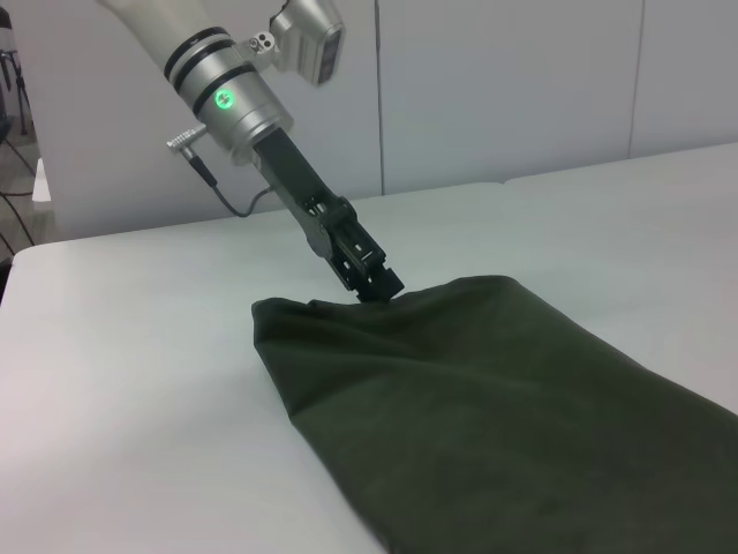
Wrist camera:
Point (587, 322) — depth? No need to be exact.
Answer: 55cm
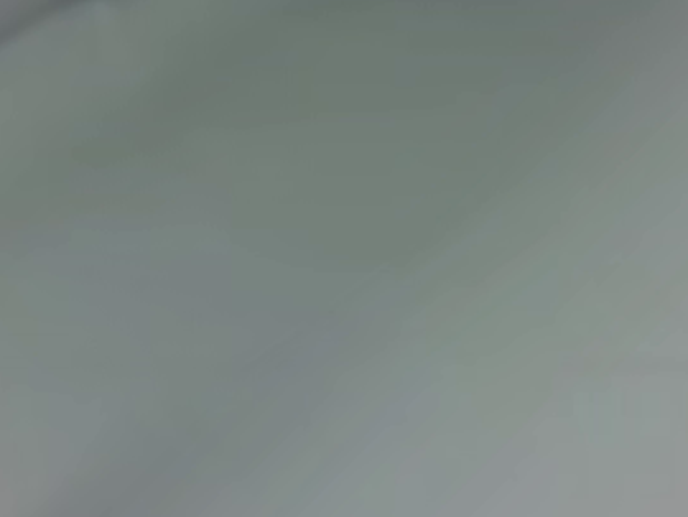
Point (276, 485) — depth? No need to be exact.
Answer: 47cm
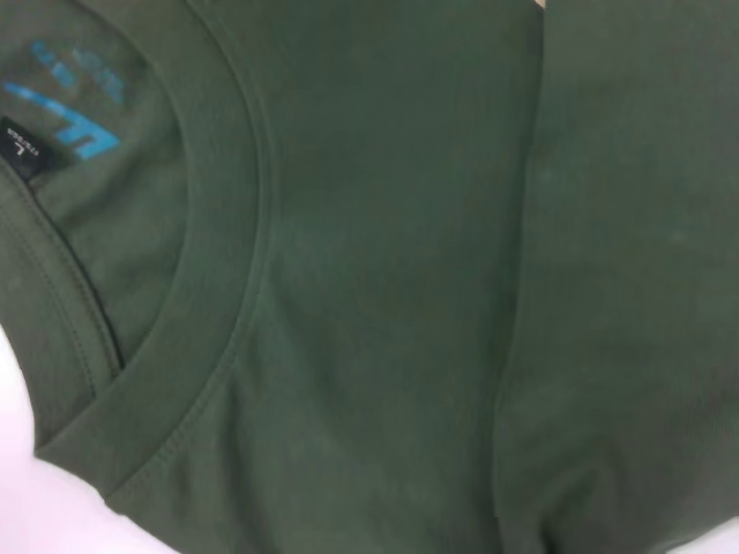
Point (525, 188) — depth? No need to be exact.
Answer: 21cm
